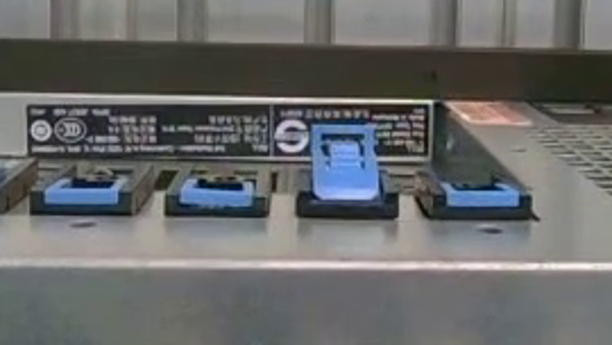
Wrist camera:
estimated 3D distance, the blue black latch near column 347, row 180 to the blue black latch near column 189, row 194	2.6 cm
